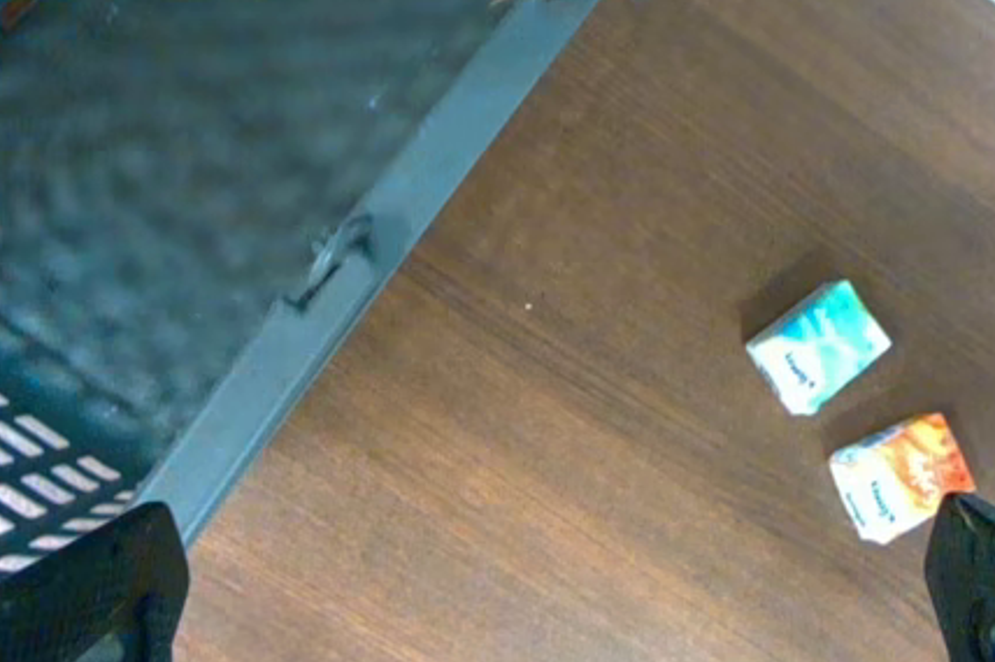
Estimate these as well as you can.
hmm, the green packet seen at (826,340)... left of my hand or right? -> right
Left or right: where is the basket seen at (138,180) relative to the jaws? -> left
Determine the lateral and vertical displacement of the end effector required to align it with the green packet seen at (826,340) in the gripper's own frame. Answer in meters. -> right: 0.161 and down: 0.168
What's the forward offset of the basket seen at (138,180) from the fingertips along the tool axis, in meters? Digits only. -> 0.320
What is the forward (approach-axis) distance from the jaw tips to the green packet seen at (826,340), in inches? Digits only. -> 12.8
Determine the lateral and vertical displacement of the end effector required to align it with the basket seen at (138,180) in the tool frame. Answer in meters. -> left: 0.233 and down: 0.063
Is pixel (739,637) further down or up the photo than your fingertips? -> down
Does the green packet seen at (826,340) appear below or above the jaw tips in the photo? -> above
